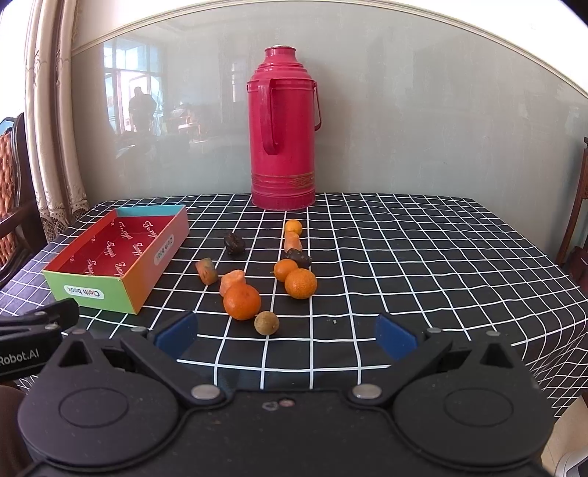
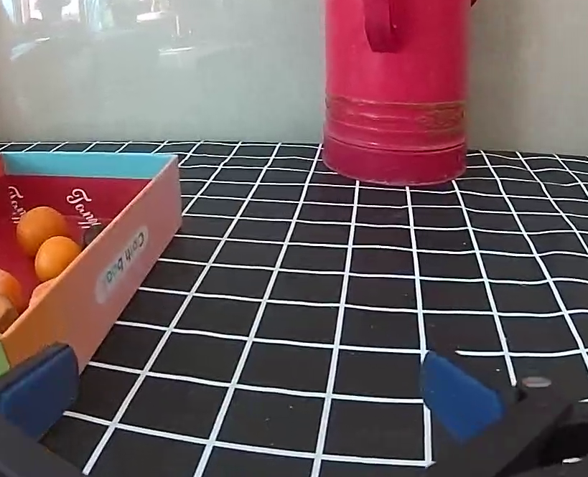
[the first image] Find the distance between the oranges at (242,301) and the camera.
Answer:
285 millimeters.
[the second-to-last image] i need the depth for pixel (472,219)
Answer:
546 millimeters.
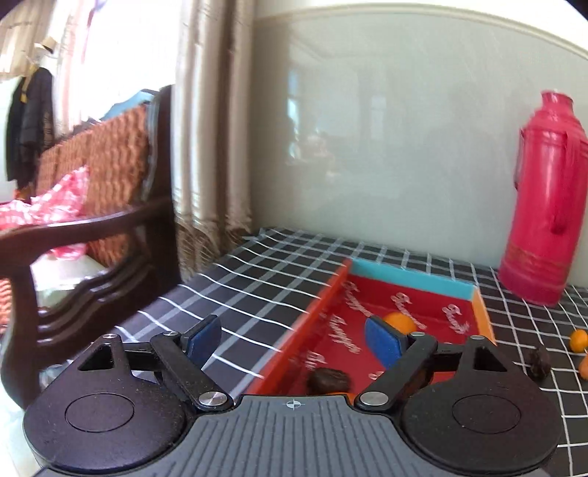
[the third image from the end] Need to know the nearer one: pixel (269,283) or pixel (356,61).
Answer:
Pixel (269,283).
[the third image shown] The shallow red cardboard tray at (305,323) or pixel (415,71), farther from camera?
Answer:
Pixel (415,71).
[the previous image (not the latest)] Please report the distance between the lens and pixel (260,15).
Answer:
574 millimeters.
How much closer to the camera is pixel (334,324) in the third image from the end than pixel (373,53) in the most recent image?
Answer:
148 millimeters.
